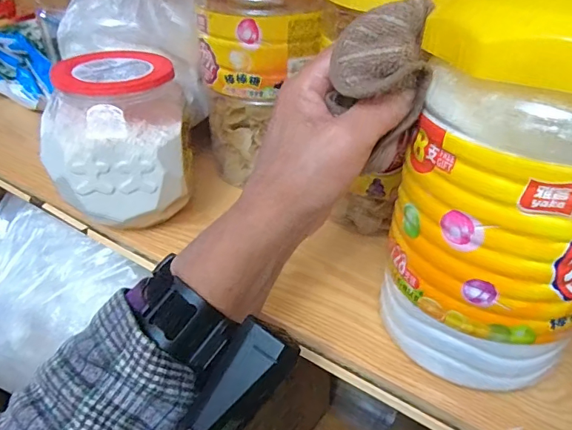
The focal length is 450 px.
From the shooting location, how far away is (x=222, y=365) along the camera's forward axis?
251mm

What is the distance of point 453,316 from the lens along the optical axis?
289mm

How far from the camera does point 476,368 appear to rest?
303 millimetres

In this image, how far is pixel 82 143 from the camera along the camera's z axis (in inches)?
14.87

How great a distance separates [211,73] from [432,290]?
30.8 centimetres

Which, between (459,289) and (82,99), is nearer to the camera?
(459,289)

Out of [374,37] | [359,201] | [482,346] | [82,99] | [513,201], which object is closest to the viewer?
[513,201]

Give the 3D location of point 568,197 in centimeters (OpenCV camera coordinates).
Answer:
(13.9, -0.9, 22.3)

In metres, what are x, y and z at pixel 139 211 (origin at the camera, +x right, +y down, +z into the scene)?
(-0.135, -0.003, 0.418)

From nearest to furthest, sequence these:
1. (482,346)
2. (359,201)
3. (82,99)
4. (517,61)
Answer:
1. (517,61)
2. (482,346)
3. (82,99)
4. (359,201)

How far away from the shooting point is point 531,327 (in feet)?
0.898

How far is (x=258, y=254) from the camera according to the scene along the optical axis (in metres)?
0.260

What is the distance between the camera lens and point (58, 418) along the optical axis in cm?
24.5

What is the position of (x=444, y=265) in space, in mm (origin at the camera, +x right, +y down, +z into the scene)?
(97, 31, 279)

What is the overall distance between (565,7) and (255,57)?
278 millimetres

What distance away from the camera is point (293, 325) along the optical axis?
36.1 centimetres

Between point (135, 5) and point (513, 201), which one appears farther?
point (135, 5)

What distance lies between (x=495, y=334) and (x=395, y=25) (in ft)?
0.640

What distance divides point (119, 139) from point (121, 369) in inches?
8.19

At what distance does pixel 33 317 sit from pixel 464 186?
1.427ft

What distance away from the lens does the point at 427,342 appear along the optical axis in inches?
12.38

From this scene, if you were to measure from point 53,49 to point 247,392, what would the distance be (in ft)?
1.547

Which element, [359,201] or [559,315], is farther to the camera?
[359,201]
